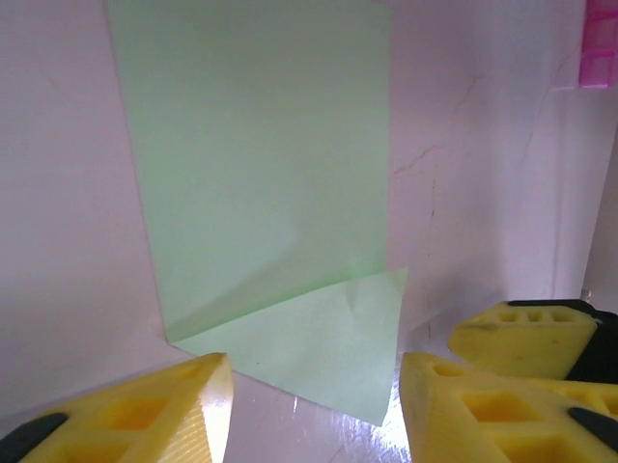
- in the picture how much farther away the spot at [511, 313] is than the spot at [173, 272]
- about 8.7 cm
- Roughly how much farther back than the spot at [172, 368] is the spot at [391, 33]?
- about 6.8 cm
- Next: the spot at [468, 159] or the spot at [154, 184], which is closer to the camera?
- the spot at [154, 184]
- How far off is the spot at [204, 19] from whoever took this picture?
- about 9.9 cm
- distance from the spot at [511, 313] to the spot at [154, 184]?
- about 18.2 cm
